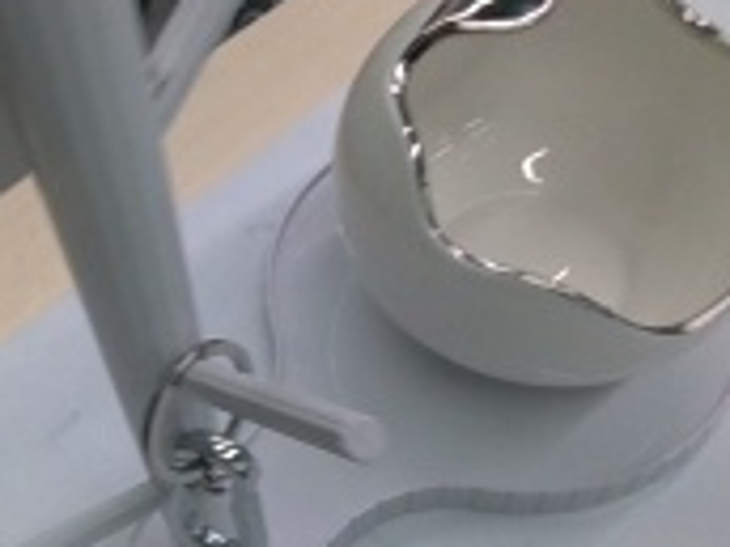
Operator: depth of the spot at 218,286
Robot: about 34.4 cm
Operator: What's the distance to the spot at 95,281 from the camera position?
Robot: about 14.6 cm
Operator: How far is the spot at 103,451 from where the picture was taken?
Robot: about 30.2 cm
Operator: Next: the spot at 371,78 or the spot at 57,209, which is closer to the camera?
Robot: the spot at 57,209
